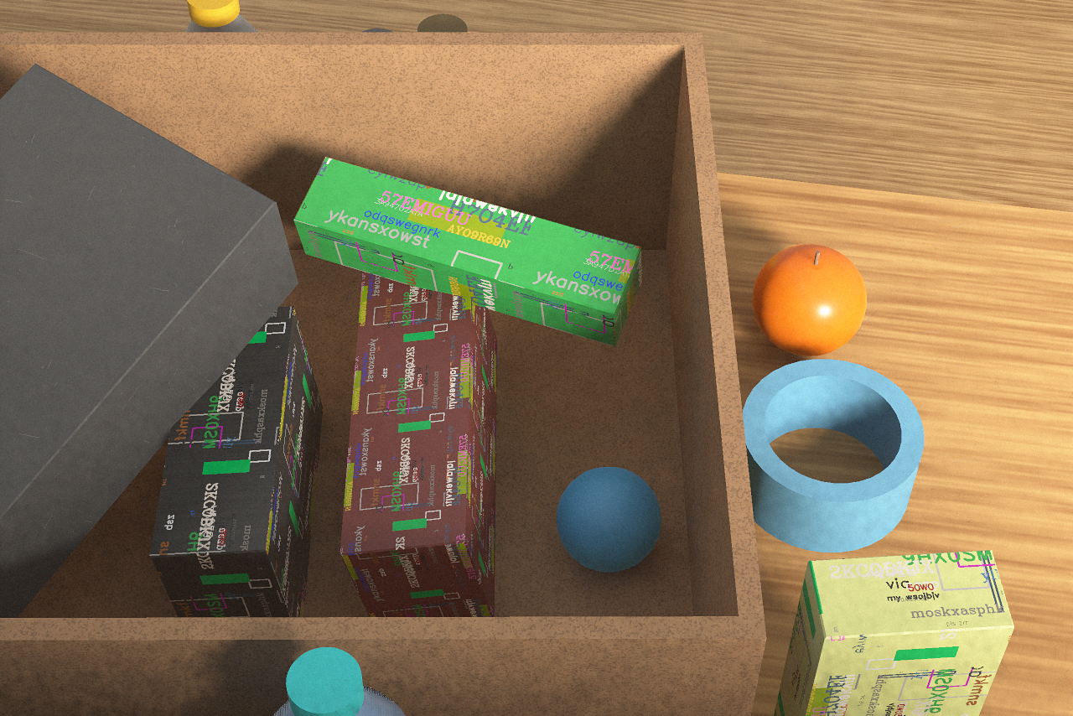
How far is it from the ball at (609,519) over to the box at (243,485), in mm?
191

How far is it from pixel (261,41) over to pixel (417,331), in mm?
190

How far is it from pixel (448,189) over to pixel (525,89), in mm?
93

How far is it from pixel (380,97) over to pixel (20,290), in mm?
256

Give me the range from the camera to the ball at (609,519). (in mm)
912

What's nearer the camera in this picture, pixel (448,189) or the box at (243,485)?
box at (243,485)

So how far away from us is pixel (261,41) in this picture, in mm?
984

